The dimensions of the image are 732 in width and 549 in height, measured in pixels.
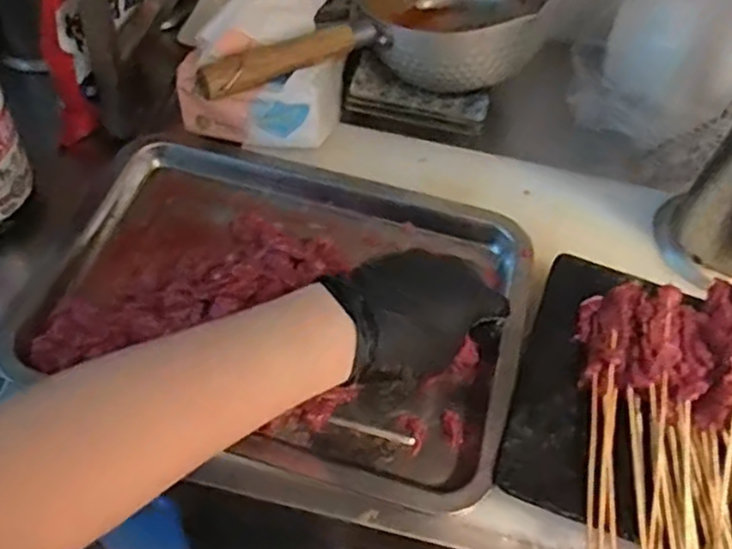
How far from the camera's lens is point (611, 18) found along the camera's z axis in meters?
0.707

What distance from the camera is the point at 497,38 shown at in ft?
2.025

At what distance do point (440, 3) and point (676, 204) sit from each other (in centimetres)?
31.7

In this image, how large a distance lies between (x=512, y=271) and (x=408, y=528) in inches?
8.38

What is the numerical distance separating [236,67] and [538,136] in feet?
1.122

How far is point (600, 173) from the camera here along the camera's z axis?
69.9cm

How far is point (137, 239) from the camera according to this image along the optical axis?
0.529 metres

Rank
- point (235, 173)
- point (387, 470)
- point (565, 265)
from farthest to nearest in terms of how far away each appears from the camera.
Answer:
point (235, 173)
point (565, 265)
point (387, 470)

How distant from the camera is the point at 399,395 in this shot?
18.82 inches

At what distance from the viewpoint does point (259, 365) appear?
354mm

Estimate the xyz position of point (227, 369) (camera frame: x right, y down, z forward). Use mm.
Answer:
(-73, 50, 347)

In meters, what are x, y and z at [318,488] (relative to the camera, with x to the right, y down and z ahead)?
(-0.033, 0.143, 0.445)

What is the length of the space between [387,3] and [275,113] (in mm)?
208

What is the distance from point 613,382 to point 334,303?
0.212 metres

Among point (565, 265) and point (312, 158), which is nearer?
point (565, 265)

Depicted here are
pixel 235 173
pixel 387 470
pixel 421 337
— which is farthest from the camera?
pixel 235 173

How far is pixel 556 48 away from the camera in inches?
28.39

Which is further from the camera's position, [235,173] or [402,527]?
[235,173]

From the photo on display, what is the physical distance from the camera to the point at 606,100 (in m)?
0.683

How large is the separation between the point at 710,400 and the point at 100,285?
42.1 cm

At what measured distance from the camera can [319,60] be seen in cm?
61.6

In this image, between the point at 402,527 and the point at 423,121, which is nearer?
the point at 402,527

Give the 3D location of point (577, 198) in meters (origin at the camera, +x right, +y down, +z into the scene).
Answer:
(0.189, -0.066, 0.643)
